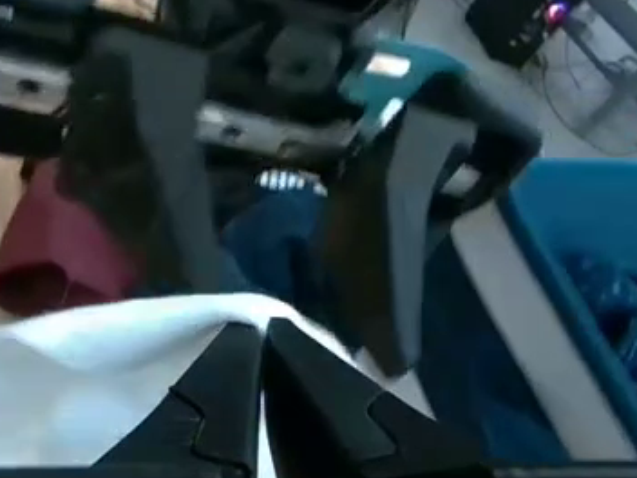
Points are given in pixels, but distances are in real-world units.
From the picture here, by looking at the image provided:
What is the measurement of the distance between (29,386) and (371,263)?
0.312ft

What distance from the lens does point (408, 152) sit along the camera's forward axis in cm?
17.7

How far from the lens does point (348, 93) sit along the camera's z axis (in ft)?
0.624

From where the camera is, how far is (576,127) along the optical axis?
12.177 feet

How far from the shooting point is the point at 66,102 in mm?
156

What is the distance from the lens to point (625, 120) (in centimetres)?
395.3

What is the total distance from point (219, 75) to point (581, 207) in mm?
246

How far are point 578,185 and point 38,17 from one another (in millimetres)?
285

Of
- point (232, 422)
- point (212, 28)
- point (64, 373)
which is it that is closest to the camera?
point (232, 422)

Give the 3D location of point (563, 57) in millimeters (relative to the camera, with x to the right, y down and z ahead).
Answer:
(1538, -1162, 4089)

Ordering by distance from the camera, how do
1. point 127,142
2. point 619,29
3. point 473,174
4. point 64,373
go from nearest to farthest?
point 64,373 → point 127,142 → point 473,174 → point 619,29

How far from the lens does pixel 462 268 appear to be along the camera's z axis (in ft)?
0.911

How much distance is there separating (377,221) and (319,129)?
3.9cm

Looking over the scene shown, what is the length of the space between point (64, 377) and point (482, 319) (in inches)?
7.66

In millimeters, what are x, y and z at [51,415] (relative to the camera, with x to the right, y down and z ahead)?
(-56, 37, 115)

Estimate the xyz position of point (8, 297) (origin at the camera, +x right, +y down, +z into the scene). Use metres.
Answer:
(-0.211, 0.040, 0.372)

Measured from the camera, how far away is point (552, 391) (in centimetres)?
23.2

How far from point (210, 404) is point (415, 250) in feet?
0.346

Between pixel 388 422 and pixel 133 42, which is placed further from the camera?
pixel 133 42

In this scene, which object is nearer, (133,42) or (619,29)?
(133,42)

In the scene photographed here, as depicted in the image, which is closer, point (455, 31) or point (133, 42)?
point (133, 42)

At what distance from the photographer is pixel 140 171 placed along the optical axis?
13.8 cm

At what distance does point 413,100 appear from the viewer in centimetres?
19.5
